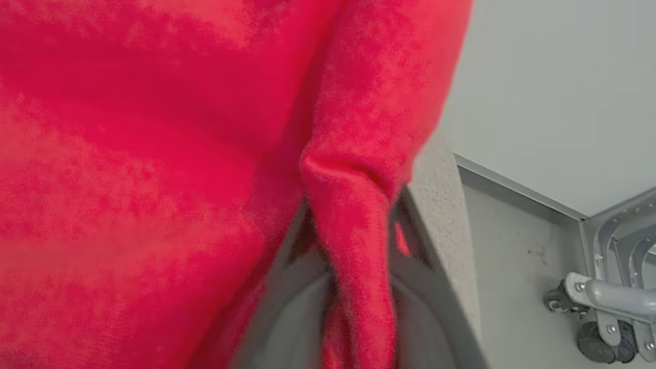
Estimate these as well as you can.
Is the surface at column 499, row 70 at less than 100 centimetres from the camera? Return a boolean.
true
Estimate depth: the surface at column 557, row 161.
82.5 centimetres
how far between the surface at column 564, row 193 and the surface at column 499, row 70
36.9 centimetres
